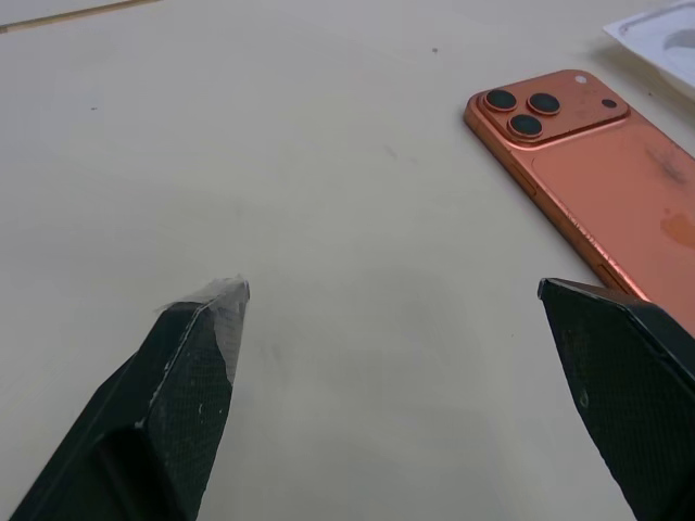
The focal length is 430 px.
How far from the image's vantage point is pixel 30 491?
2.09 inches

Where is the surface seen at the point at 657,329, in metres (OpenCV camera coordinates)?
(0.049, 0.011, 0.066)

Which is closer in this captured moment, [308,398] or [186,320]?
[186,320]

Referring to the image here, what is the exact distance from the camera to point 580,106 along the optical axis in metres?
0.194

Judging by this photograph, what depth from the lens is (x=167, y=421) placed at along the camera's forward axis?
0.060 metres

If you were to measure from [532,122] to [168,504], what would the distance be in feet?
0.621

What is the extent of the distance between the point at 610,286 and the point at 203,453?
0.470 ft

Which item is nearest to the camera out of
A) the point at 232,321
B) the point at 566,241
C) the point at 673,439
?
the point at 673,439

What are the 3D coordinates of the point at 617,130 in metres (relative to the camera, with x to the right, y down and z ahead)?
(0.124, -0.060, 0.192)

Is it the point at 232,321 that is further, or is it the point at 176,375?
the point at 232,321

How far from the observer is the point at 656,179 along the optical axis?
17.6 centimetres

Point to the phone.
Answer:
(609, 201)

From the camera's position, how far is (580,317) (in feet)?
0.274

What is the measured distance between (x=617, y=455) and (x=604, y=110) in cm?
17.5

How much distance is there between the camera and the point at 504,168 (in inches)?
7.32

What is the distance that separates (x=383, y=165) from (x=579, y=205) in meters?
0.079

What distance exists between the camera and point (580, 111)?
192 mm

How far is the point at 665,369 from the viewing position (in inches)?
2.42
